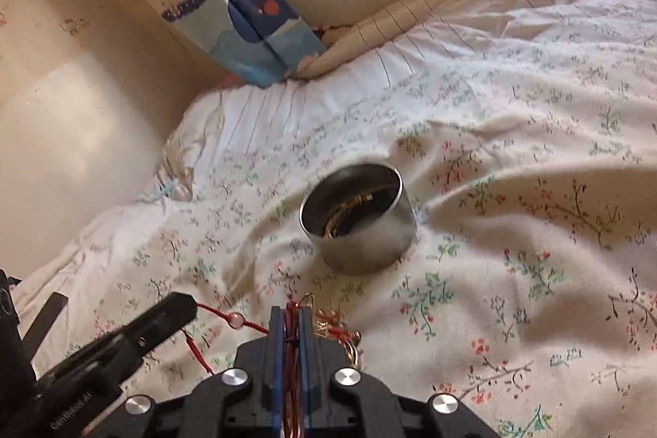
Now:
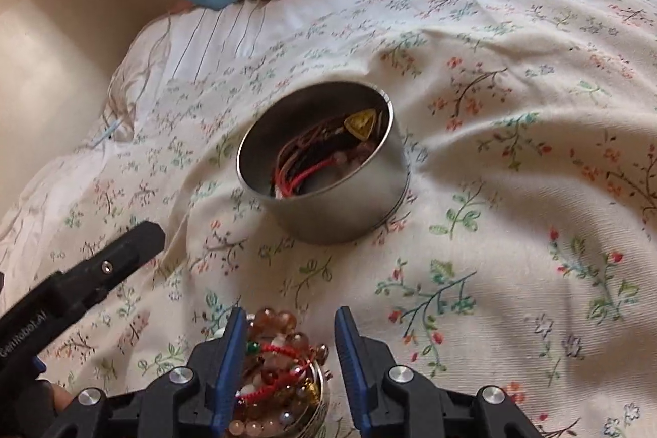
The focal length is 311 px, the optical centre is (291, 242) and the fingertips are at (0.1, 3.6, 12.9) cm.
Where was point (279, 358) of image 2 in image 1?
[329, 338]
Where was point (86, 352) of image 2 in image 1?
[151, 363]
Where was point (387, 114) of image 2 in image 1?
[398, 186]
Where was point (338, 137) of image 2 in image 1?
[369, 202]
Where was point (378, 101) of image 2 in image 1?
[394, 177]
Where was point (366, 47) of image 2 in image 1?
[388, 134]
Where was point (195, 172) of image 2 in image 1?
[258, 227]
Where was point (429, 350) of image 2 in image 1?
[425, 326]
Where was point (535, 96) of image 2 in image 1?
[497, 163]
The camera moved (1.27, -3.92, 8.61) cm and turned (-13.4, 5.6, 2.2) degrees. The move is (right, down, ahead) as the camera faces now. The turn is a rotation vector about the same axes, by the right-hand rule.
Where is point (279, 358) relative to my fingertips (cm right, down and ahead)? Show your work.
Match in image 1: (329, 338)
Lens distortion: small
Corrected for the turn = (329, 338) rotated by (13.4, -5.6, -2.2) degrees = (299, 261)
Parallax in y = 261 - 358 = -97 px
Pixels from centre = 261 - 242 = 19 px
Depth = (focal length * move down - pixels from centre * move ahead) / parallax = (311 * (-3.92) - 19 * 8.61) / (-97) = (-1219.12 - 163.59) / (-97) = -1382.71 / (-97) = 14.3 cm
Right of the camera ~ -0.5 cm
Down from the camera ~ 5.6 cm
Offset = (right, down, depth) - fingertips = (-0.5, 5.6, 14.3) - (0.1, 3.6, 12.9) = (-0.6, 2.0, 1.4) cm
Between the fingers? no
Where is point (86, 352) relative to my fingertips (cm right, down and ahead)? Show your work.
Match in image 1: (151, 363)
Lens distortion: too large to triangulate
Depth by eye ~ 25.9 cm
Right of the camera ~ -21.5 cm
Down from the camera ~ 11.6 cm
Offset = (right, down, depth) - fingertips = (-21.5, 11.6, 25.9) - (0.1, 3.6, 12.9) = (-21.6, 8.0, 13.0) cm
Between the fingers? no
